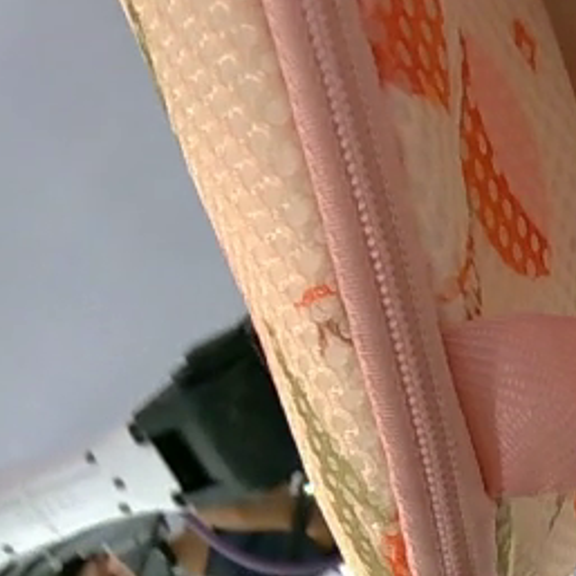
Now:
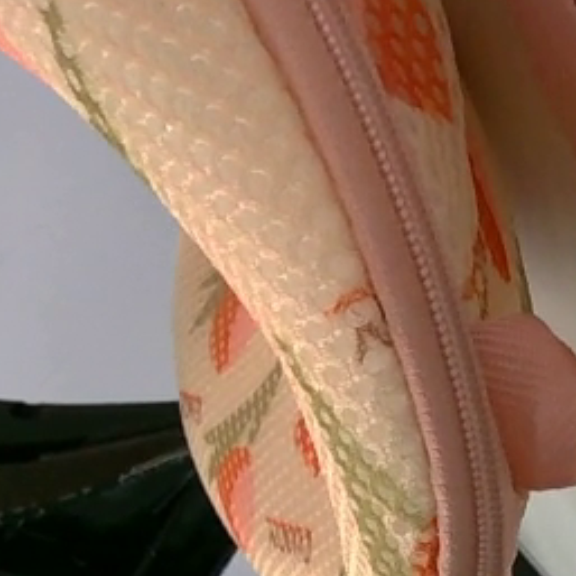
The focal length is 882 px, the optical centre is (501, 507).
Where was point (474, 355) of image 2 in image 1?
moved
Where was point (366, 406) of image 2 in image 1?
moved
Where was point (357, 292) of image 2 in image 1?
moved
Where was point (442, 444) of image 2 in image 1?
moved
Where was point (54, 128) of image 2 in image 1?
out of view
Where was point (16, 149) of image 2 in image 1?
out of view
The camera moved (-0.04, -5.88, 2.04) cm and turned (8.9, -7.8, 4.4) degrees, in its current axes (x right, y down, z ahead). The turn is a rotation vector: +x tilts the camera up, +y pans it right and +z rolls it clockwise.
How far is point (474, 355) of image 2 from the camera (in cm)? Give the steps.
In image 1: it moved, so can't triangulate
Depth ≈ 11.1 cm
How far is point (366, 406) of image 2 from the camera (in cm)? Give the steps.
In image 1: it moved, so can't triangulate
Depth ≈ 11.3 cm
